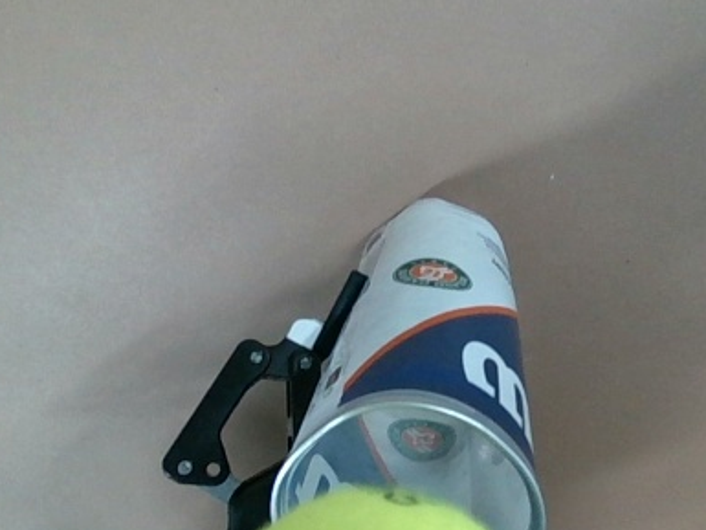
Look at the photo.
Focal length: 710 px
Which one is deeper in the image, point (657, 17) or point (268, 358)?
point (657, 17)
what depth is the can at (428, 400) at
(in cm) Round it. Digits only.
18
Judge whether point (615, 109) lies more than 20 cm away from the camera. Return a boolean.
True
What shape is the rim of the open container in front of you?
The rim is round.
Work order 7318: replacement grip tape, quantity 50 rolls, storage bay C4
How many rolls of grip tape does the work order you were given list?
The work order lists 50 rolls of grip tape.
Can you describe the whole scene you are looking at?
A tube with a white, navy and orange printed design lies or stands against a plain brownish-grey surface, its open metal-rimmed end facing you. A bright yellow-green fuzzy ball is partly visible at the bottom edge, near the opening. Black jointed gripper parts are to the left of the tube, and soft shadows fall across the surface.
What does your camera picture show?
It shows a fuzzy yellow-green ball at the bottom edge, in front of an open clear and printed tube, with a black jointed mechanism beside it on a plain brownish surface.
